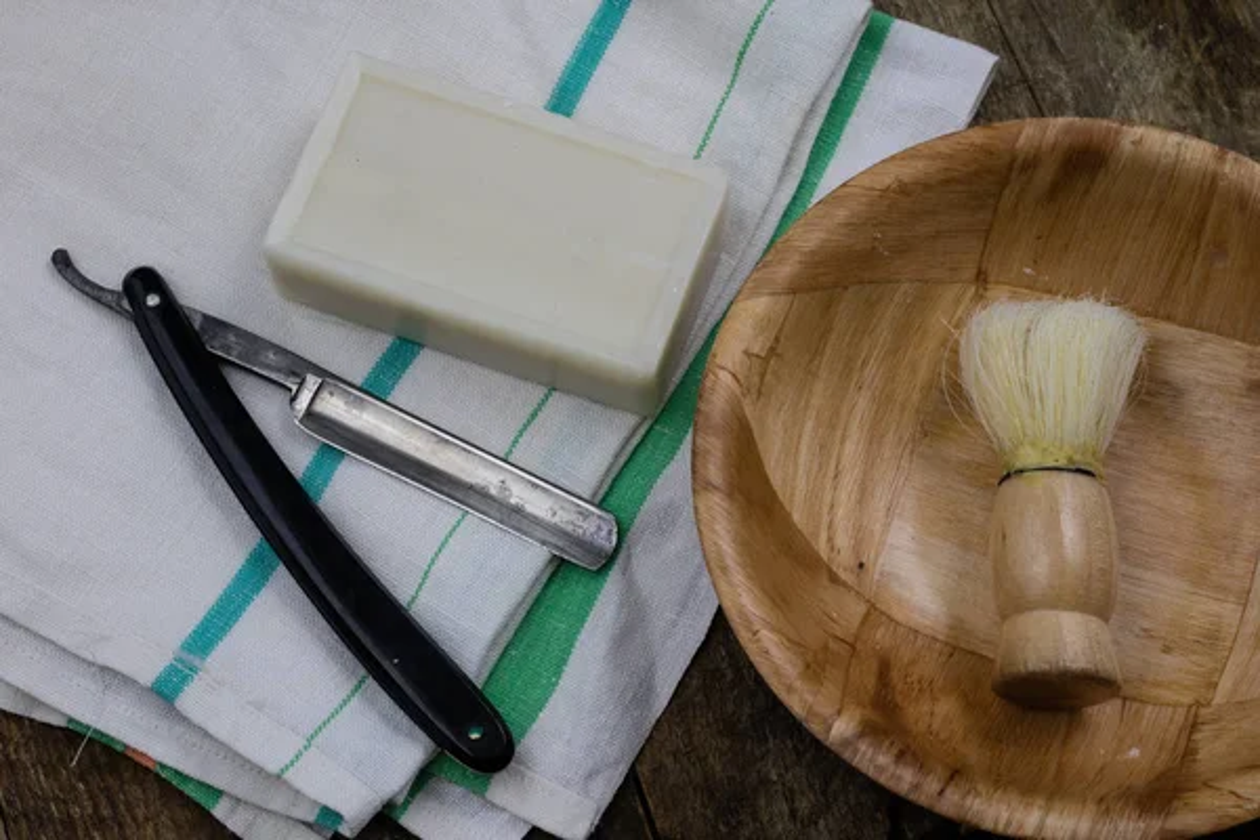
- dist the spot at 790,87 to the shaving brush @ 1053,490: 14.2cm
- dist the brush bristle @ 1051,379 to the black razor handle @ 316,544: 18.4cm
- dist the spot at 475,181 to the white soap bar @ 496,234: 1.5cm
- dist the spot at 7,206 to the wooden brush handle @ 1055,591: 28.7cm
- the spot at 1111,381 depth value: 52.2cm
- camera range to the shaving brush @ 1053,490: 51.0cm
